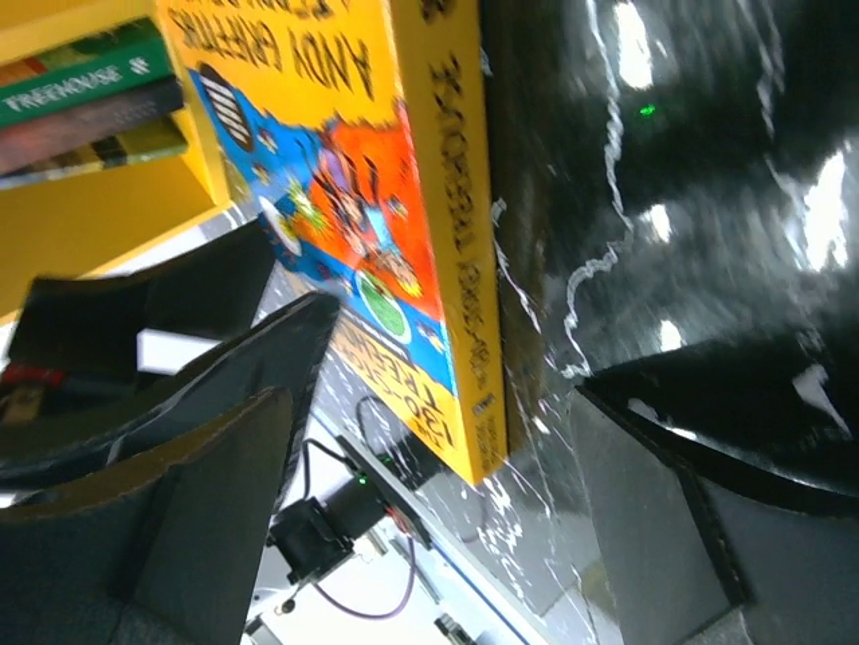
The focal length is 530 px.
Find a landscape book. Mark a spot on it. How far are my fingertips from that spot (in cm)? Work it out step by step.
Where the fingertips would meet: pixel (428, 396), depth: about 14.9 cm
Landscape book: pixel (36, 140), depth: about 23.8 cm
Forward = object depth - fingertip depth = 23.8 - 14.9 = 8.9 cm
Right of the fingertips: about -18.1 cm
Down from the fingertips: about -10.5 cm
Straight-line distance = sqrt(forward^2 + right^2 + down^2) = sqrt(8.9^2 + (-18.1)^2 + (-10.5)^2) = 22.7 cm
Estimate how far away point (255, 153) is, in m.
0.186
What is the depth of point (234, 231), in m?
0.260
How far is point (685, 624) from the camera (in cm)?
8.2
